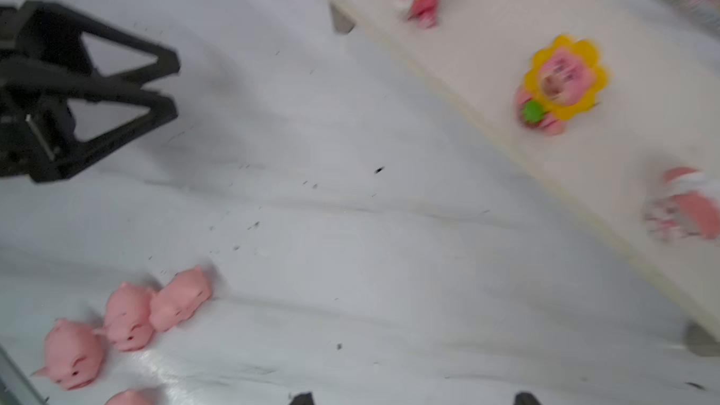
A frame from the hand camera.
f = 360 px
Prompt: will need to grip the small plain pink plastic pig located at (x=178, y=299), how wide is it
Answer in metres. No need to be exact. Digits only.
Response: 0.03

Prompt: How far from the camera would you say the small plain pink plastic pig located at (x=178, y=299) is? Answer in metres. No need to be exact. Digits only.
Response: 0.27

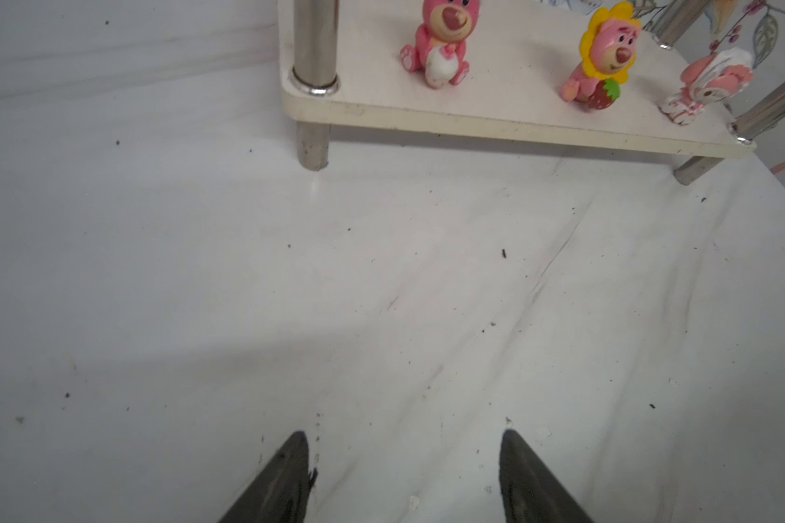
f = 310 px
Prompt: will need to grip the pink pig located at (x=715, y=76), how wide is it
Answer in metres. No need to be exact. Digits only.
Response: 0.04

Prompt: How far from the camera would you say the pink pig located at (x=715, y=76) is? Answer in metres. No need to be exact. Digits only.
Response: 0.28

